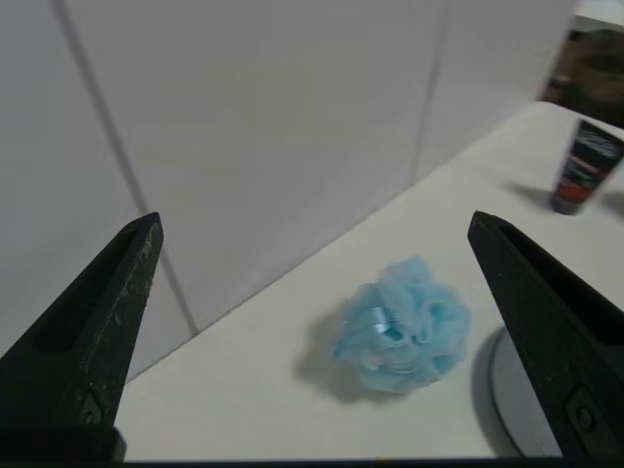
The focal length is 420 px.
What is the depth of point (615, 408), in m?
0.068
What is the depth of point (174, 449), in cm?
43.5
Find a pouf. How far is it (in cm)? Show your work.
Position in the image: (402, 327)
Endpoints: (358, 377), (448, 286)
Size in the image = sqrt((448 - 358)**2 + (377 - 286)**2) = 128 px
Real size ~ 12.7 cm
Depth = focal length * real size / size in the image = 420 * 12.7 / 128 = 41.7 cm
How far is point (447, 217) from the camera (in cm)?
61.5
